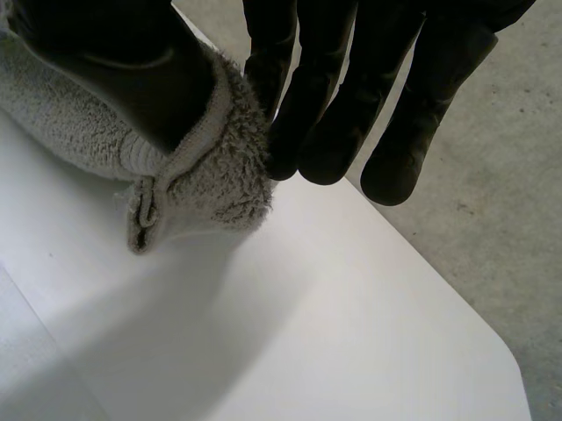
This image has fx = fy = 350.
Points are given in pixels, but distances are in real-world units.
Straight-line distance, the point at column 489, row 402 to the point at column 540, row 40: 481 mm.
Seen from the camera, the point at column 83, row 367 lies at a depth of 176 mm.
The z-distance from the camera to the point at column 426, row 398 is 330 mm.
The point at column 111, row 190 has a depth from the camera of 267 mm.
